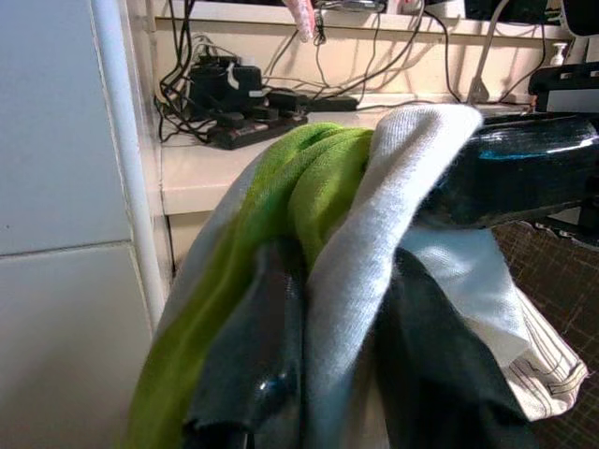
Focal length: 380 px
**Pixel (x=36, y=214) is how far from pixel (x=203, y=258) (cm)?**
I'd say 13.2 cm.

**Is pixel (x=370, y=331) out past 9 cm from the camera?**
no

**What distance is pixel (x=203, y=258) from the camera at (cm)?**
About 12.2 cm.

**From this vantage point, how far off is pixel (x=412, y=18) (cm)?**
Around 84.6 cm.

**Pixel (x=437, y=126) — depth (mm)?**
Maybe 82 mm.

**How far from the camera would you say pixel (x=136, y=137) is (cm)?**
Approximately 20.0 cm.

